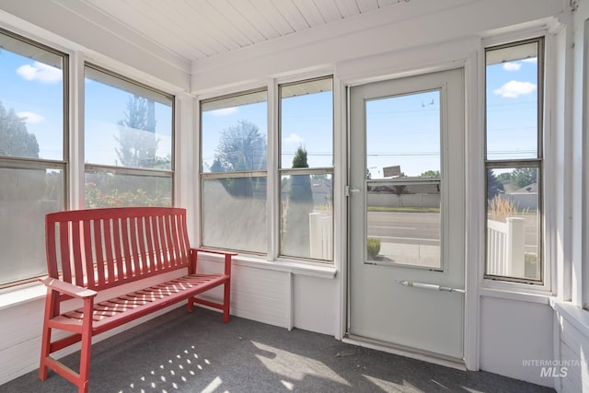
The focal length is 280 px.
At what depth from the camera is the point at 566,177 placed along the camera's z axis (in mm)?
1802

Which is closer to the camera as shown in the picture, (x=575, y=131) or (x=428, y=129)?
(x=575, y=131)

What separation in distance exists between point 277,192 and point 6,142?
6.95ft

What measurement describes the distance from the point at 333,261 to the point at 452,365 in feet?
3.86

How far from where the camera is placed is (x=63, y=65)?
2.30 metres

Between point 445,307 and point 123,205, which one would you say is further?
point 123,205

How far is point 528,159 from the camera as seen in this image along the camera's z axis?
201cm

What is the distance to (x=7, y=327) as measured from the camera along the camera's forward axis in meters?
1.89

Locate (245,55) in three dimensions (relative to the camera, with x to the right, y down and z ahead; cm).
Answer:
(-51, -145, 287)

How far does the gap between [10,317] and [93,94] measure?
1883mm

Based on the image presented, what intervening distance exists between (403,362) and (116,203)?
2.89m

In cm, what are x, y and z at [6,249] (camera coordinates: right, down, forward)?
(-208, 39, 201)

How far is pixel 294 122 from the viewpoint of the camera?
111 inches

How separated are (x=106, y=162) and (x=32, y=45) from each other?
1.00m

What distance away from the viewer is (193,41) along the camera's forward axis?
2756 mm

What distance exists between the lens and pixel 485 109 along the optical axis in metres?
2.10

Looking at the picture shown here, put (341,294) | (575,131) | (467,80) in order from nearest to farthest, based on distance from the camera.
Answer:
(575,131), (467,80), (341,294)

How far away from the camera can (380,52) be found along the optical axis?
228 cm

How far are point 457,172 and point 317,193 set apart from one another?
120cm

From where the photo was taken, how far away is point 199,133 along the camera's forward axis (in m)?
3.36

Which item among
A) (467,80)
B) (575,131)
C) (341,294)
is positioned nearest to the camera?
(575,131)

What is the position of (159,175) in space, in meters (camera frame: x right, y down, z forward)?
(-1.53, -0.24, 3.14)
